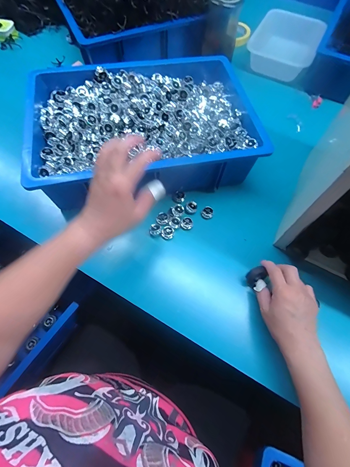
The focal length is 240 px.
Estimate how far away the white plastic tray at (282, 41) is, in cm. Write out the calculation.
Edge pixels: (295, 13), (269, 77)
Physical span ≈ 22.0 cm
Span in the image = √((295 - 269)² + (77 - 13)²) = 69 px
Depth = focal length · physical span / span in the image = 240 · 22.0 / 69 = 76.5 cm
